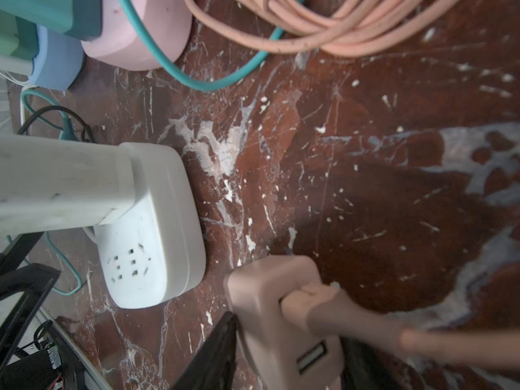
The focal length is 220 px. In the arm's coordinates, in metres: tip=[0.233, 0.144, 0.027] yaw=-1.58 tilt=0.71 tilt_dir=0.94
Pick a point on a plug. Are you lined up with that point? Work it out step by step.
Plug: at (276, 321)
Where the gripper would land if it went straight down: (279, 322)
Error right in the picture ≈ 0.010 m
Error up in the picture ≈ 0.013 m
Picture right, in the arm's axes = (cos(yaw), sin(yaw)) = (cos(-1.58), sin(-1.58)) = (-0.009, -1.000)
Picture up, in the arm's axes = (-sin(yaw), cos(yaw)) = (1.000, -0.009)
Move = error right × picture right + error up × picture up = 0.010 × (-0.009, -1.000) + 0.013 × (1.000, -0.009) = (0.013, -0.010) m
Target = tip + move = (0.233, 0.144) + (0.013, -0.010) = (0.246, 0.134) m
Distance to move = √(0.013² + (-0.010)²) = 0.016 m
Lined up (within 0.02 m)? 0.016 < 0.02, so yes
